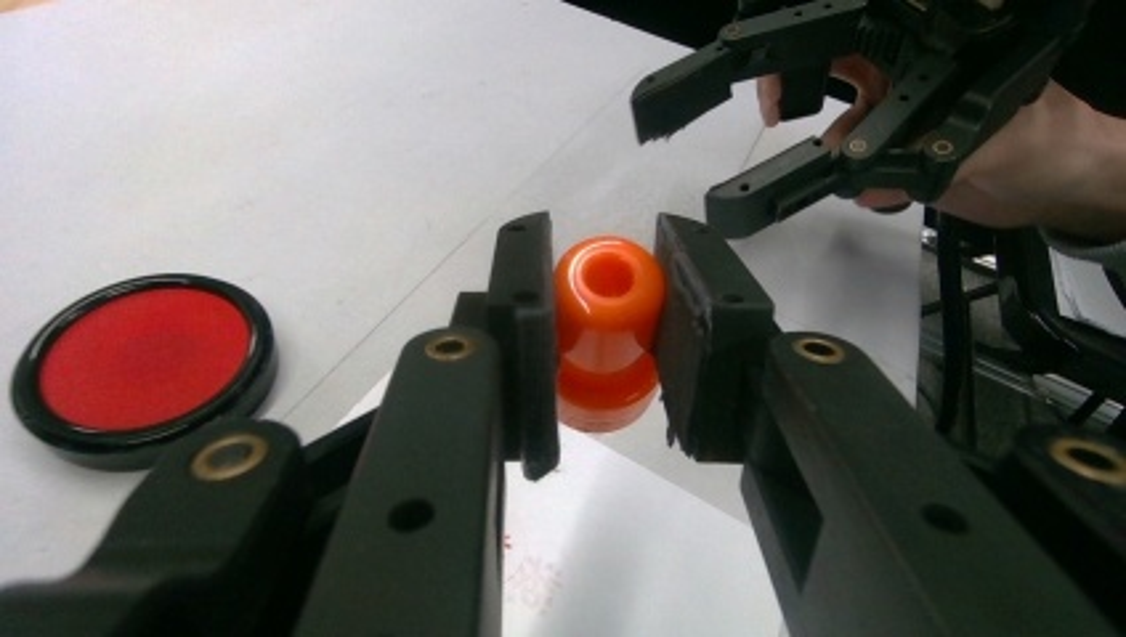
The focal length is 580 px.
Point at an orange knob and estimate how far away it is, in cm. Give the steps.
Pixel: (606, 272)
Edges: (609, 237), (609, 428)
Size in the image = 428 - 237 = 191 px
Real size ~ 3.5 cm
Distance = focal length * real size / size in the image = 580 * 3.5 / 191 = 10.6 cm
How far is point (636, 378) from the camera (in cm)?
10.3
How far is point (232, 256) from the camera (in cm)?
22.6
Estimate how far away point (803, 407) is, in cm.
6.5
